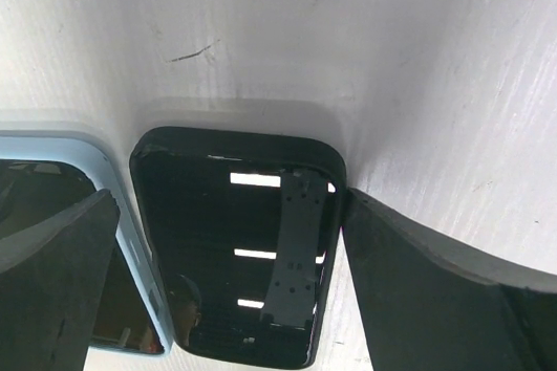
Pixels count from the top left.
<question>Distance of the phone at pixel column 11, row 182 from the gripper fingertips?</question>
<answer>0.089 metres</answer>
